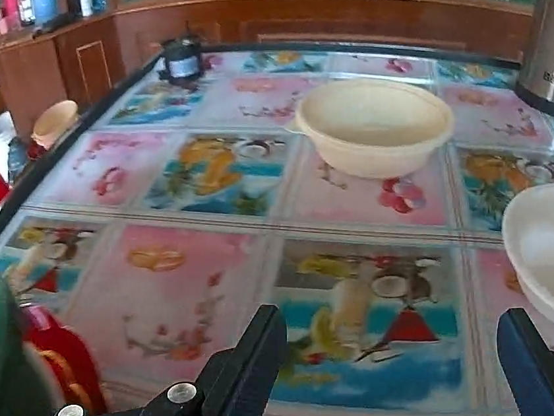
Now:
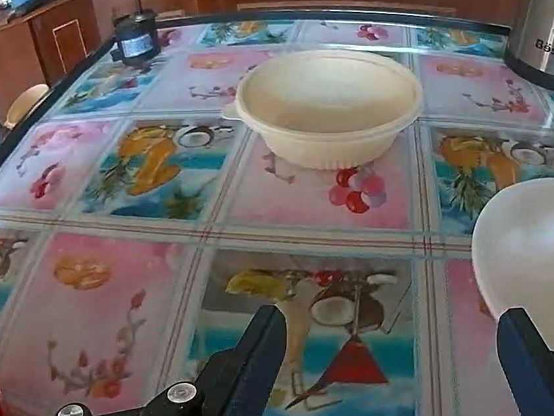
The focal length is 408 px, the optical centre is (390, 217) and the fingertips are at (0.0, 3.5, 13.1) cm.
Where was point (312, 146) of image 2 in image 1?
[364, 160]
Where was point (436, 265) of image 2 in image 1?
[470, 253]
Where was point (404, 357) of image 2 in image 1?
[450, 321]
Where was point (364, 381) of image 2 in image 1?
[418, 340]
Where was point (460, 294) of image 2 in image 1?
[491, 275]
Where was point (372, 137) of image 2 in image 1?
[413, 153]
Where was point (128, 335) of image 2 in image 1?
[207, 309]
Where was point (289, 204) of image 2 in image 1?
[343, 205]
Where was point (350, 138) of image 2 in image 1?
[395, 153]
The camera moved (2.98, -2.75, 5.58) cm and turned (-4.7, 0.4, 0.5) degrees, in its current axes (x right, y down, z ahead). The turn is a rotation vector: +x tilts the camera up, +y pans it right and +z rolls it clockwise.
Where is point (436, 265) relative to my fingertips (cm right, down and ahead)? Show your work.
Same point in image 1: (470, 253)
Lens distortion: small
Corrected for the turn = (470, 253) rotated by (4.7, -0.4, -0.5) degrees = (467, 219)
Parallax in y = 219 − 265 = -46 px
Pixels from centre = 219 − 217 = 2 px
Depth = (focal length × move down − pixels from centre × move ahead) / parallax = (408 × (-2.75) − 2 × 5.58) / (-46) = (-1122 − 11.16) / (-46) = -1133.16 / (-46) = 24.6 cm
Right of the camera = (x − centre x) × depth / focal length = (436 − 390) × 24.6 / 408 = 2.8 cm
Down from the camera = (y − centre y) × depth / focal length = (265 − 217) × 24.6 / 408 = 2.9 cm
From the fingertips = (right, down, depth) − fingertips = (2.8, 2.9, 24.6) − (0.0, 3.5, 13.1) = (2.8, -0.6, 11.5) cm
If I closed now, would that point be between the fingertips? no
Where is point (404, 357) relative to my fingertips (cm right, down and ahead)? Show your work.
Same point in image 1: (450, 321)
Lens distortion: small
Corrected for the turn = (450, 321) rotated by (4.7, -0.4, -0.5) degrees = (447, 285)
Parallax in y = 285 − 357 = -72 px
Pixels from centre = 285 − 217 = 68 px
Depth = (focal length × move down − pixels from centre × move ahead) / parallax = (408 × (-2.75) − 68 × 5.58) / (-72) = (-1122 − 379.44) / (-72) = -1501.44 / (-72) = 20.9 cm
Right of the camera ≈ 0.8 cm
Down from the camera ≈ 7.5 cm
From the fingertips = (right, down, depth) − fingertips = (0.8, 7.5, 20.9) − (0.0, 3.5, 13.1) = (0.8, 4.0, 7.8) cm
If I closed now, would that point be between the fingertips? no
